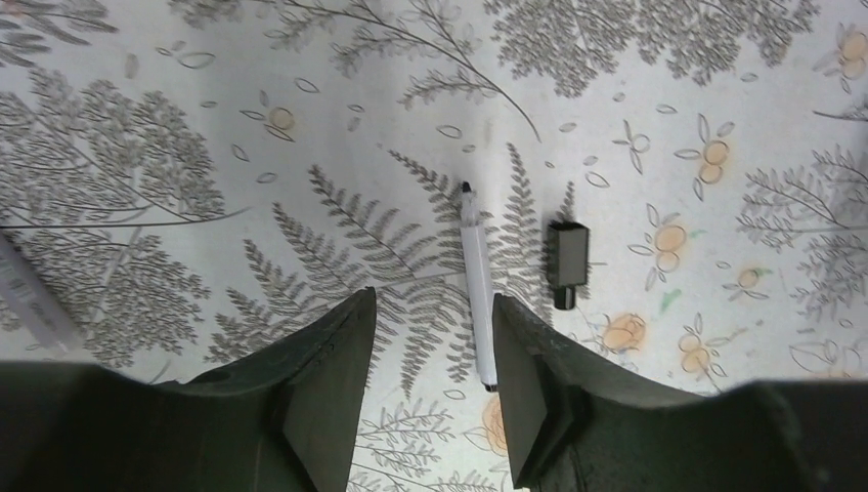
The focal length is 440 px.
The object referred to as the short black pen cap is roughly 4 cm long.
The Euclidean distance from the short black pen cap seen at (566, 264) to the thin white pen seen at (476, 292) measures 4 cm.
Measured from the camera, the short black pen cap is 17 cm away.
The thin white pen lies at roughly 18 cm from the camera.
